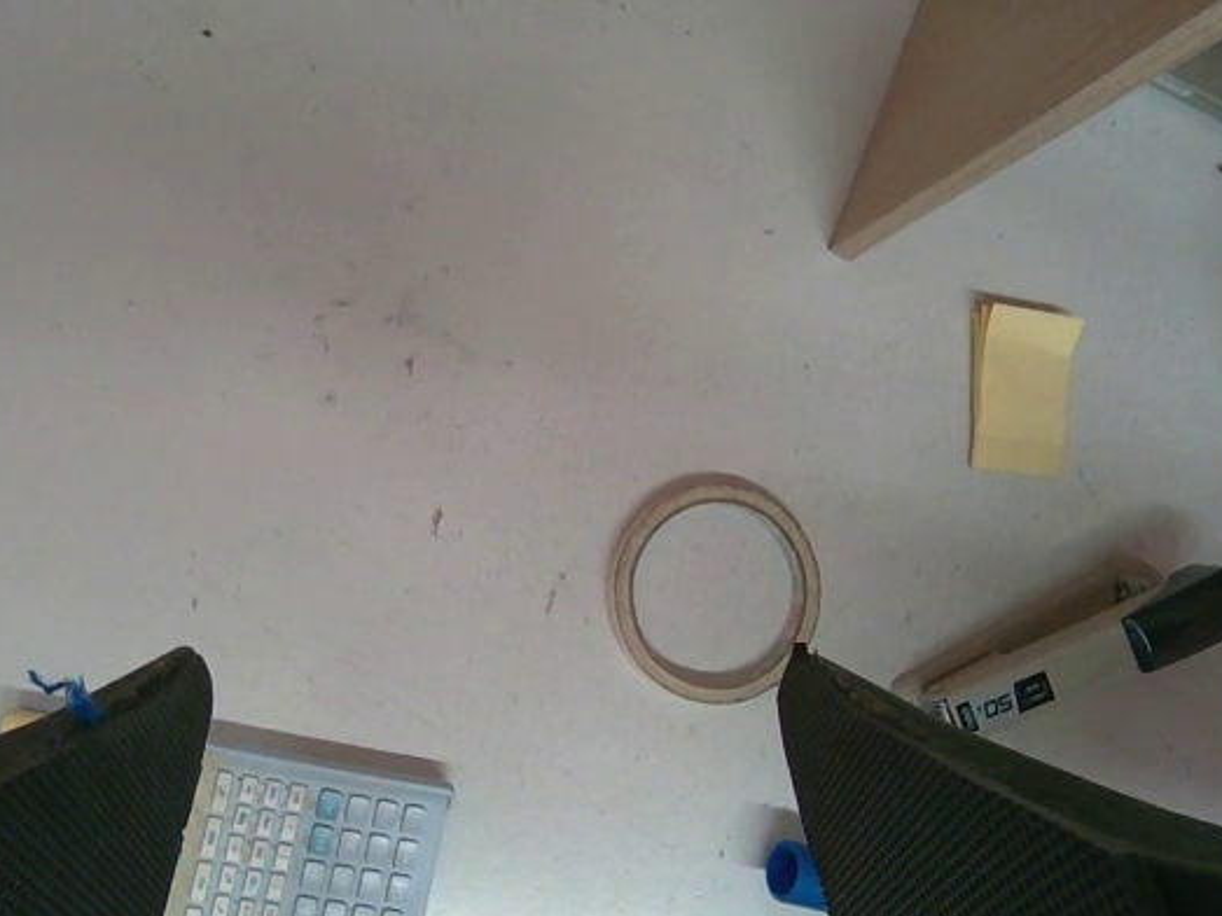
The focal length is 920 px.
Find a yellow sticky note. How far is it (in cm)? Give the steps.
Pixel: (1024, 344)
Opposite edges: (1010, 471), (1030, 308)
Apparent size = sqrt((1030 - 1010)^2 + (471 - 308)^2) = 164 px
Real size ≈ 7.5 cm
Distance from the camera = focal length * real size / apparent size = 920 * 7.5 / 164 = 42.1 cm
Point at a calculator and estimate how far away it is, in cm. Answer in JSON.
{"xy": [307, 851], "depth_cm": 33.7}
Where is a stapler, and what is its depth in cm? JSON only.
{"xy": [1122, 620], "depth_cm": 37.7}
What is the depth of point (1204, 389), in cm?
45.4
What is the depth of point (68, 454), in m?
0.34
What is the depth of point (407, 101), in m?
0.37
